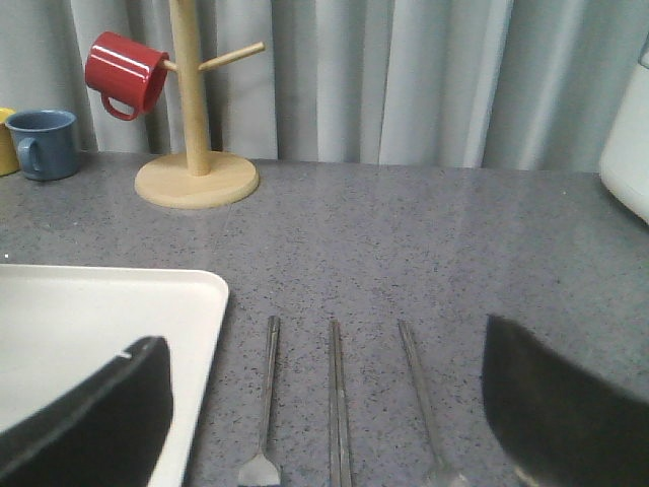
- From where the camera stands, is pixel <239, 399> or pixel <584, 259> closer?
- Pixel <239, 399>.
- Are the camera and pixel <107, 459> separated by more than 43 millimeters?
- Yes.
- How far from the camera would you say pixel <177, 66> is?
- About 550 millimeters.
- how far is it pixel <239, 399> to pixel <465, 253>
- About 280 millimeters.
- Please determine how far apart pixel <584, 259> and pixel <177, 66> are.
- About 474 millimeters.
